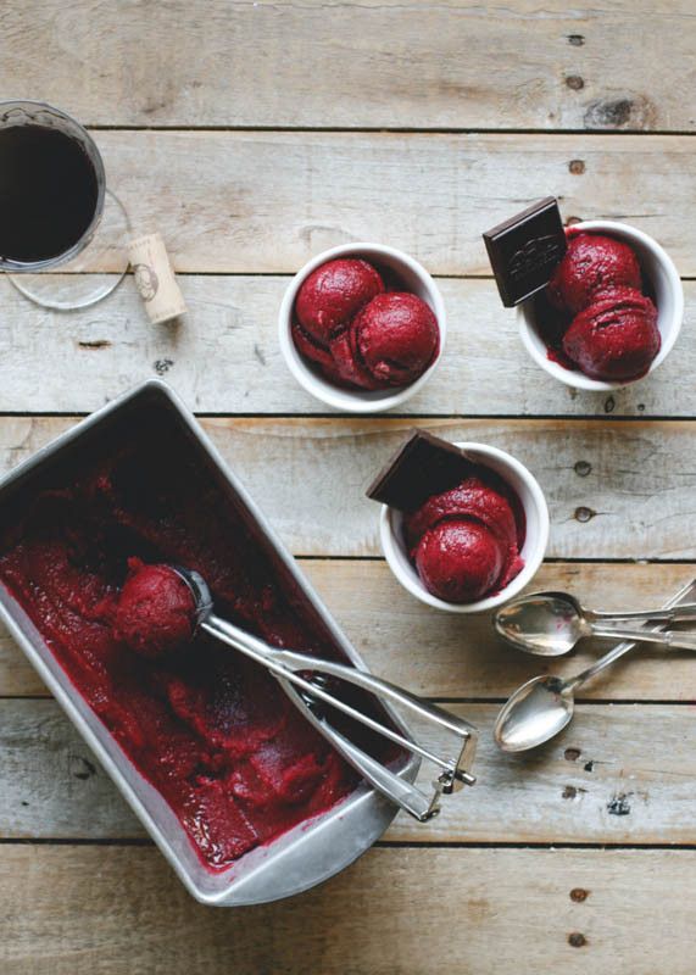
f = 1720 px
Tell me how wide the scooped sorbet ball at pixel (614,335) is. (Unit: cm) 4.8
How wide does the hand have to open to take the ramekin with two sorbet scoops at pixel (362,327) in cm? 8.6
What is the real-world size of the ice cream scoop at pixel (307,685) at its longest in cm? 19.5
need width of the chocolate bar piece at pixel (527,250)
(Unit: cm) 3.9
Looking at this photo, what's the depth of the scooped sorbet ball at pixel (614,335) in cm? 85.7
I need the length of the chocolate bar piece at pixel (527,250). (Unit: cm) 5.8
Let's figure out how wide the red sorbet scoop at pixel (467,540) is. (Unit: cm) 5.9
